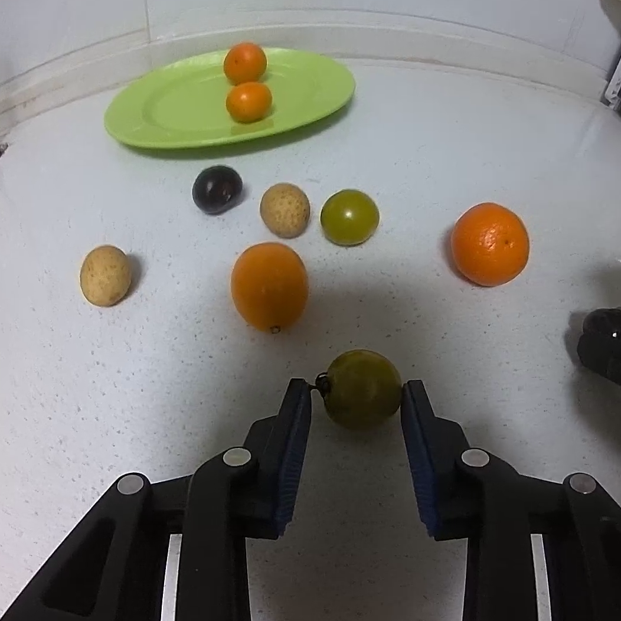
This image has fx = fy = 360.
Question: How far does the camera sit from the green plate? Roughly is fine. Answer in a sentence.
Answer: The green plate has a depth from the camera of 25 cm.

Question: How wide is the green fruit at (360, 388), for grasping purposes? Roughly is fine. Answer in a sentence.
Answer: To fit around the green fruit at (360, 388), the fingers should spread 3 cm.

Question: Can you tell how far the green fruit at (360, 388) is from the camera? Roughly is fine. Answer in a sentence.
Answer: The green fruit at (360, 388) is at a depth of 11 cm.

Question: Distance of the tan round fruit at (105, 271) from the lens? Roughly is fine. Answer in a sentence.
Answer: The image puts the tan round fruit at (105, 271) at a depth of 13 cm.

